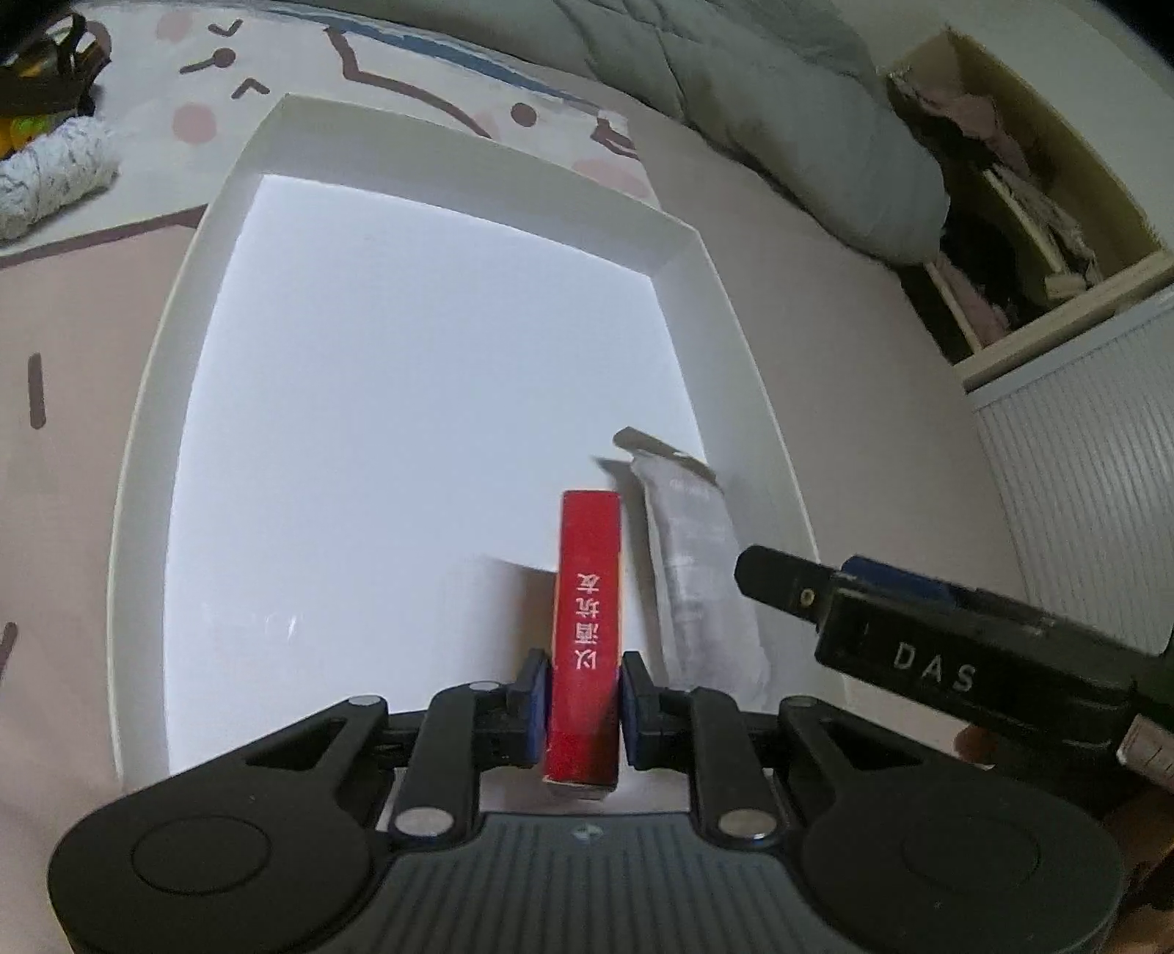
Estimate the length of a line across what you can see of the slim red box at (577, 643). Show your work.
Real span ≈ 1.7 cm
Opposite edges: (553, 642), (619, 646)
Span in the image = √((619 − 553)² + (646 − 642)²) = 66 px
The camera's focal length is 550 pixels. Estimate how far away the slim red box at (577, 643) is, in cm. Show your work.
Distance from the camera = focal length × real span ÷ span in the image = 550 × 1.7 ÷ 66 = 14.2 cm
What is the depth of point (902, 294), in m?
0.952
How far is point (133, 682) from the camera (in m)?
0.103
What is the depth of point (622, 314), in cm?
31.7
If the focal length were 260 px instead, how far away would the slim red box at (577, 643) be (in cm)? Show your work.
Distance from the camera = focal length × real span ÷ span in the image = 260 × 1.7 ÷ 66 = 6.7 cm
